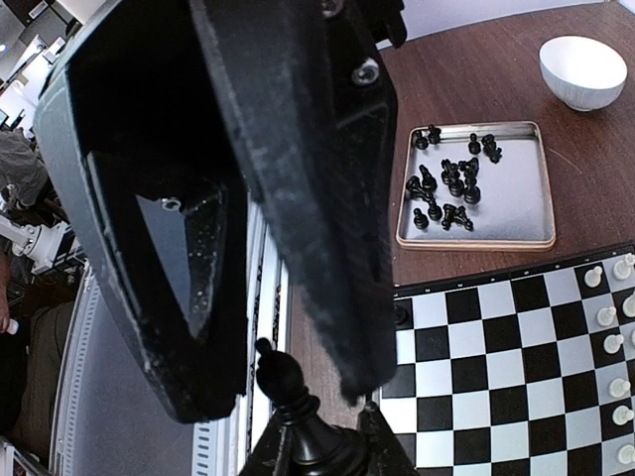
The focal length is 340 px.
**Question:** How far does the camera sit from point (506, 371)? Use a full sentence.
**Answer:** From the viewpoint of this photo, point (506, 371) is 23.7 centimeters away.

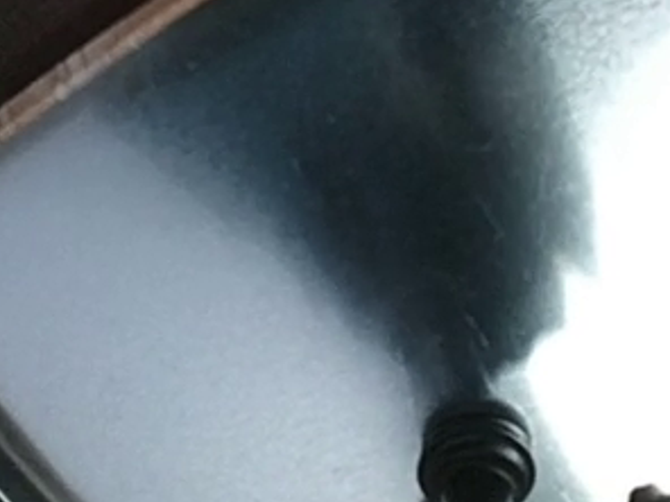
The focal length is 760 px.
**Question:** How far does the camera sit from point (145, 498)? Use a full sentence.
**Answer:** From the viewpoint of this photo, point (145, 498) is 14.7 centimeters away.

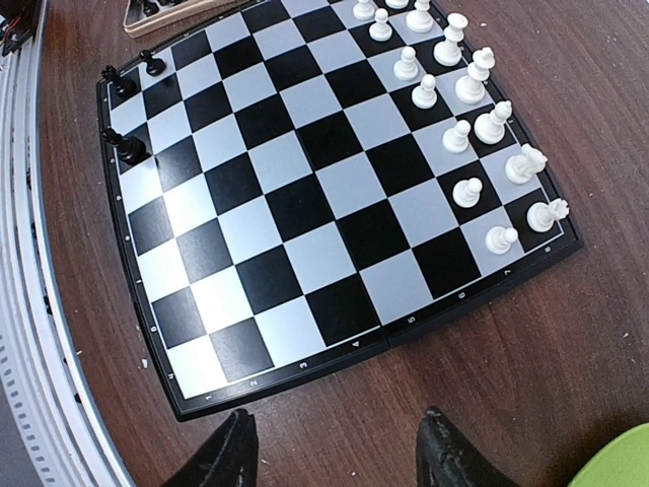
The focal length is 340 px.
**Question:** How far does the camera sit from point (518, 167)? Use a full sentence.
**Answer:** From the viewpoint of this photo, point (518, 167) is 17.8 centimeters away.

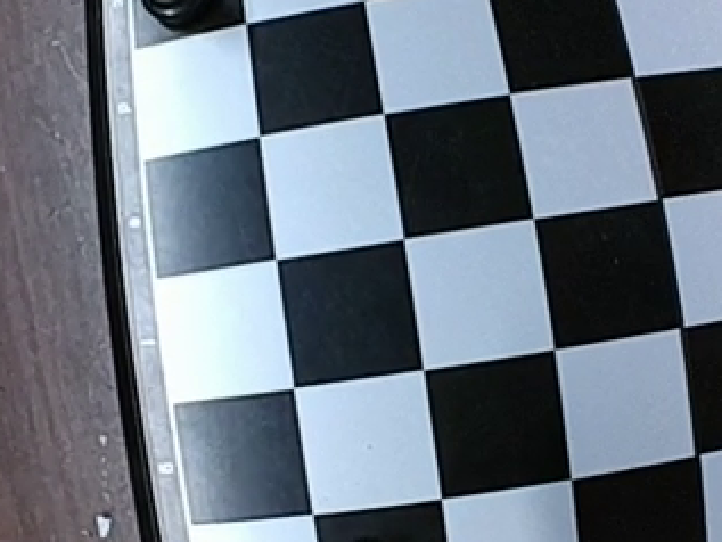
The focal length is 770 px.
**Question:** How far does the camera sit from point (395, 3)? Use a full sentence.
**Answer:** From the viewpoint of this photo, point (395, 3) is 19.0 centimeters away.

